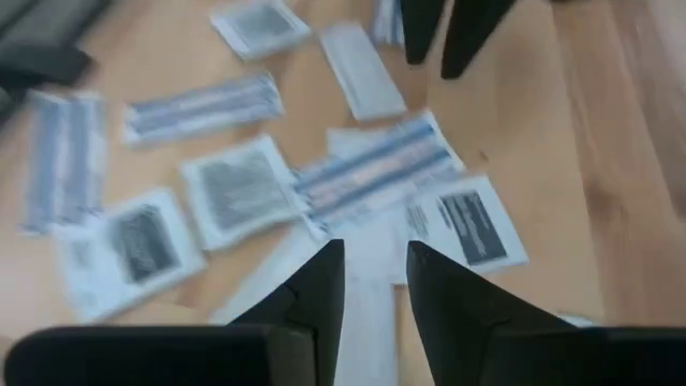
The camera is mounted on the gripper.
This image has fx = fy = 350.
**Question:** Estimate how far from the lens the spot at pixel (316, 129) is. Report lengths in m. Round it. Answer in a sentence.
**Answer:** The distance from the camera to the spot at pixel (316, 129) is 0.20 meters.

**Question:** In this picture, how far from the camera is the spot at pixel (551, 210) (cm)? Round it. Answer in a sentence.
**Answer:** The spot at pixel (551, 210) lies at roughly 18 centimeters from the camera.

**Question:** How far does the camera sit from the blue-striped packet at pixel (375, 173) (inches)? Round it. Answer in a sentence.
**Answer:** In this image, the depth of the blue-striped packet at pixel (375, 173) is roughly 7 inches.

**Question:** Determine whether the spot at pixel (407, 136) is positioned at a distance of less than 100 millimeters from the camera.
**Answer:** no

